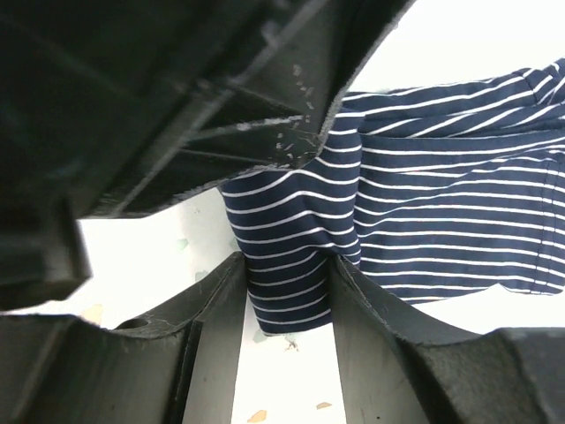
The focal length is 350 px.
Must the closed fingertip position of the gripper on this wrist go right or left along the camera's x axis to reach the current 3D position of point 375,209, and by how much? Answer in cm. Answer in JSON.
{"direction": "right", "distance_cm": 3.7}

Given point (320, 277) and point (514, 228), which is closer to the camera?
point (320, 277)

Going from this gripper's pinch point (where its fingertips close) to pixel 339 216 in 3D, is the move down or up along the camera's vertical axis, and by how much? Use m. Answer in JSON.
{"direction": "up", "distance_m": 0.018}

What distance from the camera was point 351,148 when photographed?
125 mm

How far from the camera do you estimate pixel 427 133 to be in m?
0.14

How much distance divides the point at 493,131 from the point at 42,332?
0.16 m

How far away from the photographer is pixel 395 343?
54mm

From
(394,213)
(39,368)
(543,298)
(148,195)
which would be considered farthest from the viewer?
(543,298)

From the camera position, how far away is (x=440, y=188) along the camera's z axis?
14.8cm

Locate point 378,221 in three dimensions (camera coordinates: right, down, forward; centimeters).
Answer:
(3.8, 0.2, 15.0)

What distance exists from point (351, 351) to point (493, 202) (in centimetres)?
11.5

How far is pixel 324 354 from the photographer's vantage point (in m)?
0.18

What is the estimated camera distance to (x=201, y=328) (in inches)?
2.80

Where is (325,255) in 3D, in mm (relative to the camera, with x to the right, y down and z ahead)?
(14, 15, 140)

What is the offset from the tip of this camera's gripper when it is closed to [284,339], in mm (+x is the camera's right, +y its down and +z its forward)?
(-1, 43, 23)

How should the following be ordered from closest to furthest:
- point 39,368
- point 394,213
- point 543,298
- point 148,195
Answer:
point 39,368
point 148,195
point 394,213
point 543,298

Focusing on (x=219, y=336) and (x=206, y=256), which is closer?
(x=219, y=336)

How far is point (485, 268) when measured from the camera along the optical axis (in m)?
0.17

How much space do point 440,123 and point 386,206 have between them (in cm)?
3.9

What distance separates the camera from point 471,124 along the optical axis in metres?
0.14

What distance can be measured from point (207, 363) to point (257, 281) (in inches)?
2.76

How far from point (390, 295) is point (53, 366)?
3.19 inches

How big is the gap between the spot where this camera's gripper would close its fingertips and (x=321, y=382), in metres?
0.08

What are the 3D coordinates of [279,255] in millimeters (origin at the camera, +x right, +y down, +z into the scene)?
(-4, 15, 136)

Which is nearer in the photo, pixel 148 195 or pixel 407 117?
pixel 148 195

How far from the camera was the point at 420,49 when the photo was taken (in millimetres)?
140

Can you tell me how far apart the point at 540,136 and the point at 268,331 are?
143 mm
